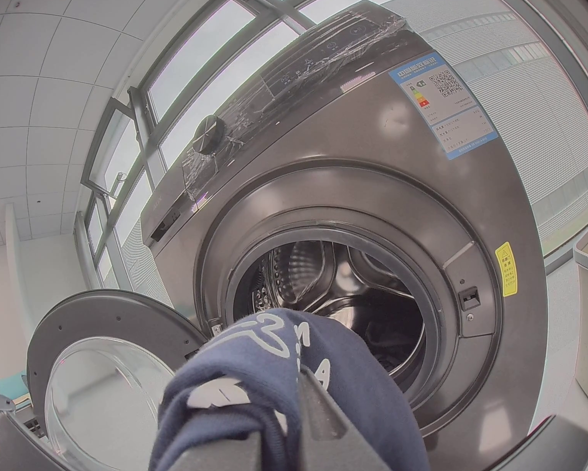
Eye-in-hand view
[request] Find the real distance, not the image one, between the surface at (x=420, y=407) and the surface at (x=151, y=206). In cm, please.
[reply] 58.8cm
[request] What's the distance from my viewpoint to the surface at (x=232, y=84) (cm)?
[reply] 109.5cm
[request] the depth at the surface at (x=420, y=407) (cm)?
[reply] 19.0cm
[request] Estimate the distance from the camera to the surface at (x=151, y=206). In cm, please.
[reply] 35.8cm
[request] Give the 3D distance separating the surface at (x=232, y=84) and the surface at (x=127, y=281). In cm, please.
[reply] 251.6cm
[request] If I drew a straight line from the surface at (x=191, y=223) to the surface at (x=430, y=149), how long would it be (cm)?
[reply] 35.2cm
